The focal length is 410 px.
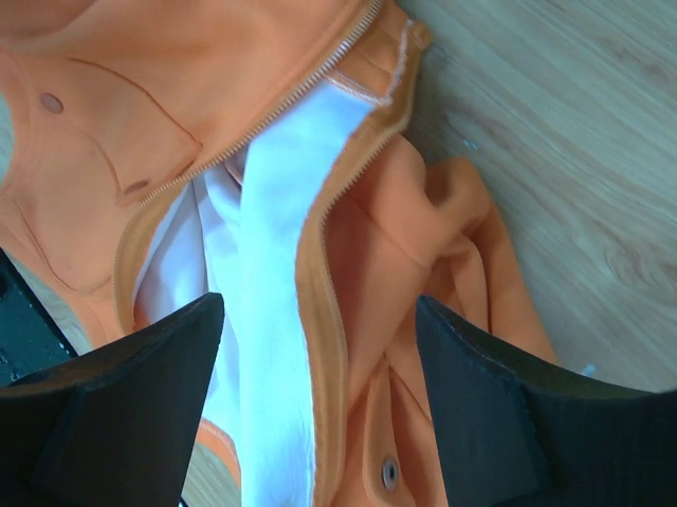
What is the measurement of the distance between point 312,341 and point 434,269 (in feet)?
0.25

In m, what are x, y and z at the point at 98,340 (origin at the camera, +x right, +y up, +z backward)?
(-0.197, -0.075, -0.340)

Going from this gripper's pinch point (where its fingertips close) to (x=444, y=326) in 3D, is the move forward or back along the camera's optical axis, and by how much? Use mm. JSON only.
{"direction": "back", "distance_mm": 37}

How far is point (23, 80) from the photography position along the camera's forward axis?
1.050ft

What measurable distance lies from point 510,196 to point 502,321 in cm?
7.7

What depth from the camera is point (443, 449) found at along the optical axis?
11.4cm

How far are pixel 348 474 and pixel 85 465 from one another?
0.569 feet

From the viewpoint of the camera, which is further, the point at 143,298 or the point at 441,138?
the point at 143,298

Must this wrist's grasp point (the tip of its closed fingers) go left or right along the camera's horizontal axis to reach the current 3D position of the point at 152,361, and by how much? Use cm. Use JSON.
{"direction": "left", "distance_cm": 3.5}

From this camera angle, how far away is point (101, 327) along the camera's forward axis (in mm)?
337

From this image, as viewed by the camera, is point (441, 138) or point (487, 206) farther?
point (441, 138)

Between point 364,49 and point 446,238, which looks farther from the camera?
point 364,49

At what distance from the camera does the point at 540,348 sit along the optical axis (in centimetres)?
21.4

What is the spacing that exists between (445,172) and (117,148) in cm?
23.4

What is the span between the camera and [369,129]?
186 mm

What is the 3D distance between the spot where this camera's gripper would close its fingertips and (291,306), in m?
0.04

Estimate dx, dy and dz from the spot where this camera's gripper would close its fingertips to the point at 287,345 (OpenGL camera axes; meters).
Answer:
(-0.016, -0.024, -0.038)

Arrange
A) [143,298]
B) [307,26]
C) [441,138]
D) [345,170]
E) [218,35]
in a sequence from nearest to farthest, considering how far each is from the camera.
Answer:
[345,170], [307,26], [218,35], [441,138], [143,298]

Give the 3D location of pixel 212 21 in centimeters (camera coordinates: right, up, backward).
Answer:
(-6.8, 12.7, -22.5)

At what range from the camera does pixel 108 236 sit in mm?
318

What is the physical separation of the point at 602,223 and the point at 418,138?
118 millimetres

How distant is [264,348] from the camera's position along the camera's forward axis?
19.2 centimetres

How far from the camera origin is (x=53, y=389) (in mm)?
64

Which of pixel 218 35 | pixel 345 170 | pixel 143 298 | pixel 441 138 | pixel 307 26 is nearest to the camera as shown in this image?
pixel 345 170

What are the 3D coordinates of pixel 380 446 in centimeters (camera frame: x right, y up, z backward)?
(2.0, -8.9, -18.7)

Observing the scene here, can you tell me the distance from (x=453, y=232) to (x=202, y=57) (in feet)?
0.58

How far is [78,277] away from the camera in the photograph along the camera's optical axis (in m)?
0.34
